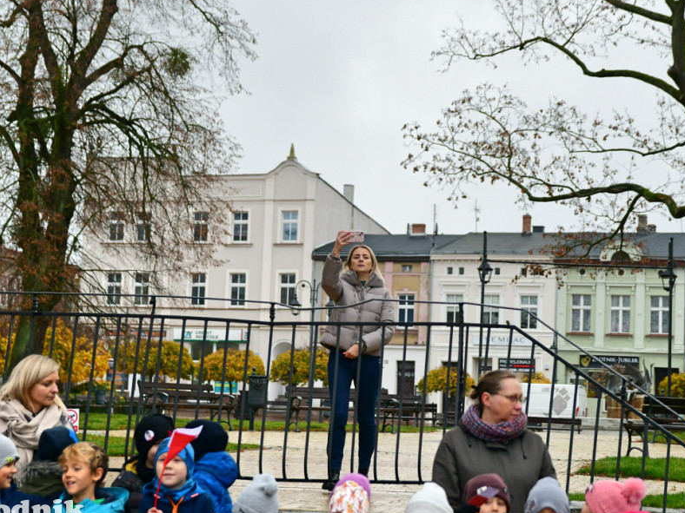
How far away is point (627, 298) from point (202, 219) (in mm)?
30432

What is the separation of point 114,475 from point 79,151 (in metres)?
13.4

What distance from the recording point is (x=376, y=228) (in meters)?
59.6

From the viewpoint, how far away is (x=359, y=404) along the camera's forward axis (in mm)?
6388

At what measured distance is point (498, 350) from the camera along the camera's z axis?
45.4 meters

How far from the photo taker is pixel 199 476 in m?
4.83

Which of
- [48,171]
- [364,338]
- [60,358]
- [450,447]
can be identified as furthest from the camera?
[60,358]

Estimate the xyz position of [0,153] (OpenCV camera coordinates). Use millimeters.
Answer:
(-6650, -2014, 18320)

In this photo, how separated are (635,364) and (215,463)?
1686 inches

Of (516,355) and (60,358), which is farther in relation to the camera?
(516,355)

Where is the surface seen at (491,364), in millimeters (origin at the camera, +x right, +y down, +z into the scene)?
(7442, 5381, 46333)

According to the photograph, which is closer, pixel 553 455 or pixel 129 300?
pixel 553 455

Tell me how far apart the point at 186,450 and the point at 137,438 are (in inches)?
18.5

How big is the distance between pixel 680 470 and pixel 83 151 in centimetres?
1424

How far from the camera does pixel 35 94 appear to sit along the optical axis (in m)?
17.9

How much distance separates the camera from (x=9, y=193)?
18.5 meters

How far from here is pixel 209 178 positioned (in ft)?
67.1

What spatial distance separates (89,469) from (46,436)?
40cm

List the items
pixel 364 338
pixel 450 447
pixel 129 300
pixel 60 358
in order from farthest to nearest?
1. pixel 129 300
2. pixel 60 358
3. pixel 364 338
4. pixel 450 447

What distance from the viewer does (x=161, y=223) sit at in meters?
20.1

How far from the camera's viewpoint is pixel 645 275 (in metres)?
45.3

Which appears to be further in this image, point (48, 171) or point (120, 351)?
point (120, 351)

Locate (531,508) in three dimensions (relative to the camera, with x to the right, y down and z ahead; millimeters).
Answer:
(948, 1264, 4659)
